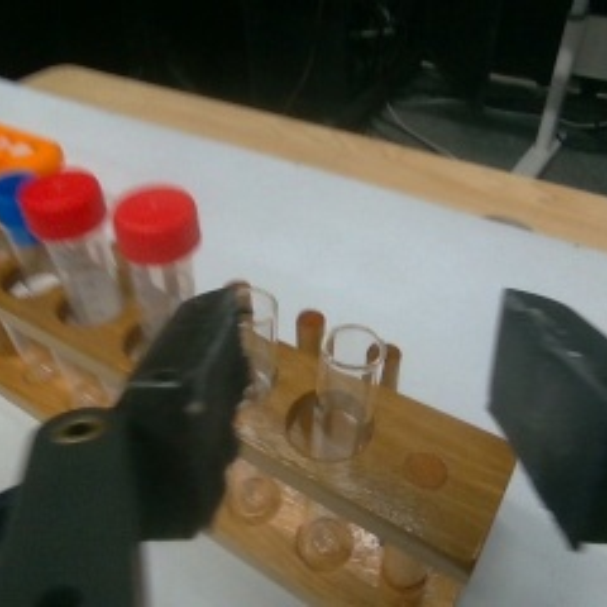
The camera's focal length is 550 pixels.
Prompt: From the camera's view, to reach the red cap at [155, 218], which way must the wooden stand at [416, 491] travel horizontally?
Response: left

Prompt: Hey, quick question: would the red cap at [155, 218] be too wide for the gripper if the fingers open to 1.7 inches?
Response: no

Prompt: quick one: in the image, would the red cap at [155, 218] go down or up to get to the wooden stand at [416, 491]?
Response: down

